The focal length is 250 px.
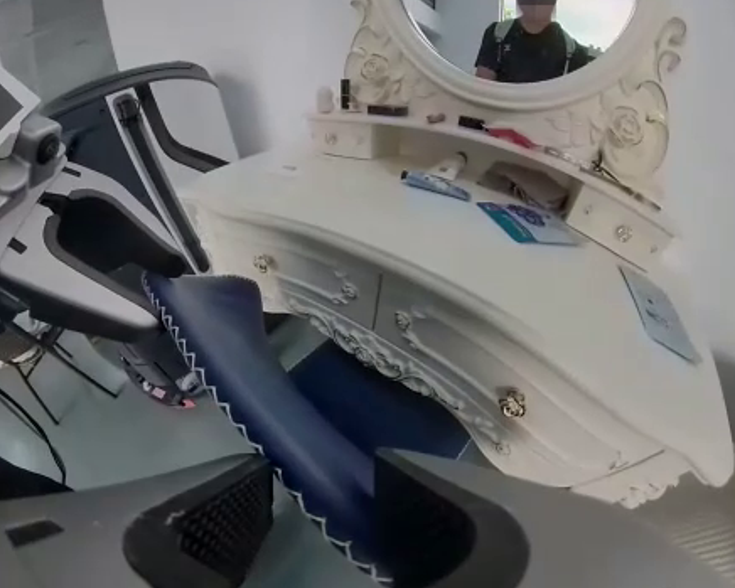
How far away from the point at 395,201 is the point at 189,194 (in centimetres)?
39.4

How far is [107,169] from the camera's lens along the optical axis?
384 millimetres

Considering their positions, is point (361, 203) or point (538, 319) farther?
point (361, 203)

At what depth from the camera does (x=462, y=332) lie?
26.8 centimetres

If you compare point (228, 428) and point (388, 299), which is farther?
point (228, 428)

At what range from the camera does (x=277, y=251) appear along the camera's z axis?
37.6 centimetres

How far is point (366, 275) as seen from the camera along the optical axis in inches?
12.64

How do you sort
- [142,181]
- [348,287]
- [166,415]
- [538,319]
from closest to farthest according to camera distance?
1. [538,319]
2. [348,287]
3. [142,181]
4. [166,415]

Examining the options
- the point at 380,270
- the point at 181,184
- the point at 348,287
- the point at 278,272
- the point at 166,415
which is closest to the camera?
the point at 380,270

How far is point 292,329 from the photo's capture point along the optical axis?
3.723 feet

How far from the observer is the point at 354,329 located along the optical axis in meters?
0.395

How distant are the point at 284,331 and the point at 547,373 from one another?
3.502ft

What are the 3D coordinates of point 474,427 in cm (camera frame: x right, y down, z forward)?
(15.7, 18.2, 32.5)

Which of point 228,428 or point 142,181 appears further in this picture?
point 228,428

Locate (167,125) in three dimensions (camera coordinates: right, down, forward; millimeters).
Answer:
(-472, -448, 472)

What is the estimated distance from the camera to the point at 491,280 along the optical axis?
248 millimetres

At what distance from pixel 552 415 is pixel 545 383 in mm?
47

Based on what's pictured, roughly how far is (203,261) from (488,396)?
809 millimetres

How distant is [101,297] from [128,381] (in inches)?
48.88

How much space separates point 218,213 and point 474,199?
1.361 feet

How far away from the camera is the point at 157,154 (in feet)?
1.560

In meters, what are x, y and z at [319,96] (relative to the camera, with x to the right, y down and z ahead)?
(-0.087, -0.431, 0.488)

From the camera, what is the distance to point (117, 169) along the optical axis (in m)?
0.404
